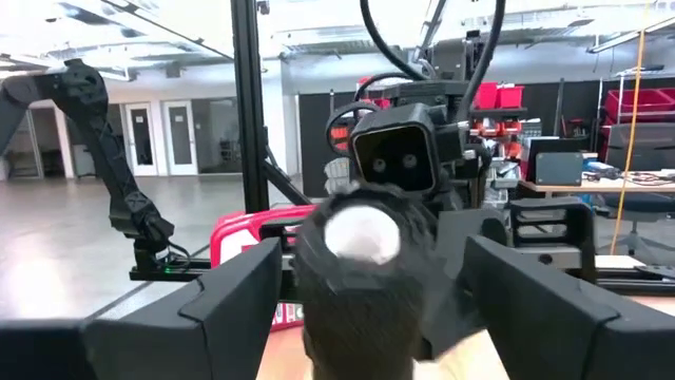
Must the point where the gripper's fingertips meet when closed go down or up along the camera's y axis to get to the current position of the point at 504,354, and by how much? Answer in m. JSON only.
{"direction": "down", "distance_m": 0.022}

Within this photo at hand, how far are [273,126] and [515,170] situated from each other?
3.700 metres

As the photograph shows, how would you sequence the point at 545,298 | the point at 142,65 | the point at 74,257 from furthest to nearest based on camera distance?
1. the point at 142,65
2. the point at 74,257
3. the point at 545,298

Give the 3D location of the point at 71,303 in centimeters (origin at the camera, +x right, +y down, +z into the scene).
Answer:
(-193.1, 79.9, 242.6)

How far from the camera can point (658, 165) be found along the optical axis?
2629 mm

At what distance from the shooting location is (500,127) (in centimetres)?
208.7

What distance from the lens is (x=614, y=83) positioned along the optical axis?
172.38 inches

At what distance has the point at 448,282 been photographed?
13.1cm

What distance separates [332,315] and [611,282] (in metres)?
0.683

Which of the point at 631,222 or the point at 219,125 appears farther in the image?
the point at 219,125

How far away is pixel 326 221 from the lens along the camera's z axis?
0.303 ft

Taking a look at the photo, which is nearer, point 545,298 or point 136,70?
point 545,298

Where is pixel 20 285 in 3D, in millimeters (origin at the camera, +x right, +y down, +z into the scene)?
(-2566, 748, 2714)

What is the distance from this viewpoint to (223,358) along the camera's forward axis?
6.5 cm

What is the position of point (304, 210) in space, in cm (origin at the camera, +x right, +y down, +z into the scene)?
(-5.0, 2.6, 49.6)

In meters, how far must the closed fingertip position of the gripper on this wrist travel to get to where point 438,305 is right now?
0.034

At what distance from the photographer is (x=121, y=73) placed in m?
5.034

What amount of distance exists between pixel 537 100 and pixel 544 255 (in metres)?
5.247

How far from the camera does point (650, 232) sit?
118.58 inches

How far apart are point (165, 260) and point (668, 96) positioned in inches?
211.80

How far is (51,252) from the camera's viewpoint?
11.228 ft

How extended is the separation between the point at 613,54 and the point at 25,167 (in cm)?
863.5

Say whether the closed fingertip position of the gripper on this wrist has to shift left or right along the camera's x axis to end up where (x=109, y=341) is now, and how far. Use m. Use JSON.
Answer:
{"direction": "left", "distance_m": 0.036}

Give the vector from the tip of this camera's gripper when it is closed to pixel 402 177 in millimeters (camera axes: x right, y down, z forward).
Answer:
(24, -27, 78)

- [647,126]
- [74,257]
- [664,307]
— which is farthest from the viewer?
[74,257]

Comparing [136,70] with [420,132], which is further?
[136,70]

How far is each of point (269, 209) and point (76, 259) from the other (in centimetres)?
360.7
